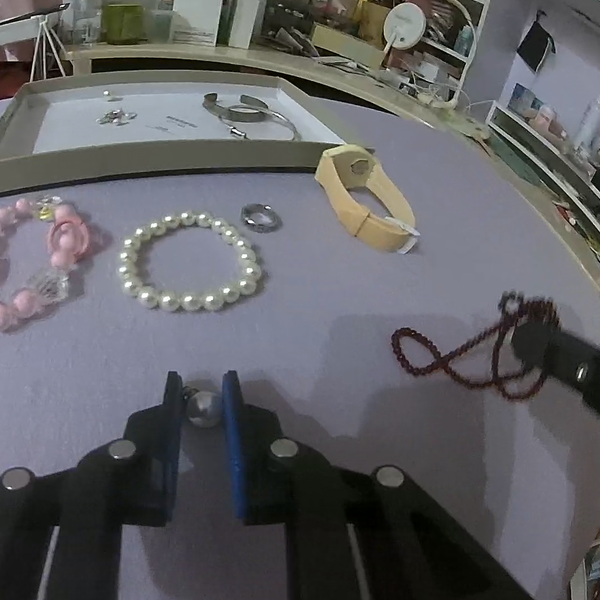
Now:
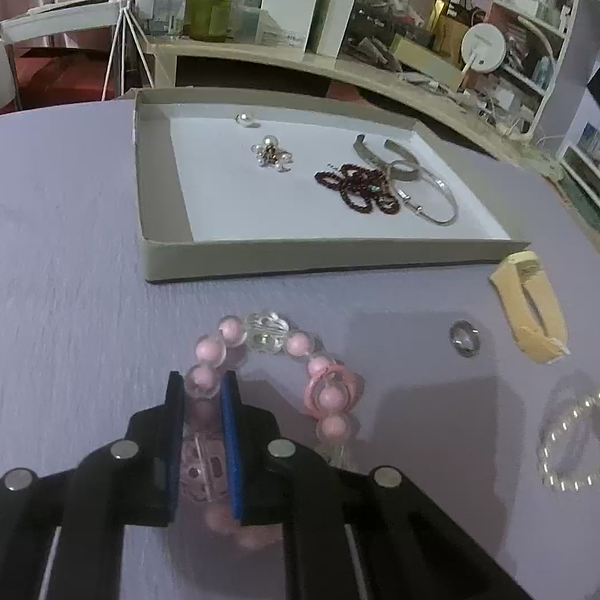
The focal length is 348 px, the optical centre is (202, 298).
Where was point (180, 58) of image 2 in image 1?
[94, 61]
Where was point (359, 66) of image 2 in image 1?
[273, 54]
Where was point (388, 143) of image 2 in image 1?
[243, 97]
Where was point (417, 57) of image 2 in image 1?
[337, 42]
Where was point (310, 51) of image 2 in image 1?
[222, 45]
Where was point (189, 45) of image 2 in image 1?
[103, 49]
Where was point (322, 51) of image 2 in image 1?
[234, 43]
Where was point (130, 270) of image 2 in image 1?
out of view
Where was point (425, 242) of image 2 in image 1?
[213, 145]
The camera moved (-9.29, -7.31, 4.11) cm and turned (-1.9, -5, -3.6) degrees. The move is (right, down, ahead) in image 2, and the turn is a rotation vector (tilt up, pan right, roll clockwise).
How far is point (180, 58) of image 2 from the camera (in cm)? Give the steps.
In image 1: (94, 61)
Lens distortion: too large to triangulate
Depth ≈ 52.2 cm
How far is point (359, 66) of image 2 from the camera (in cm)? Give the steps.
In image 1: (273, 54)
Lens distortion: too large to triangulate
Depth ≈ 59.8 cm
